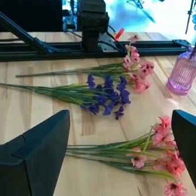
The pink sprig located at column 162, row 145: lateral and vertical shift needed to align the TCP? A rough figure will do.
Right by 9 centimeters, down by 17 centimeters

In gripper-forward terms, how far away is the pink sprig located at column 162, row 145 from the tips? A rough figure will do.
20 centimeters

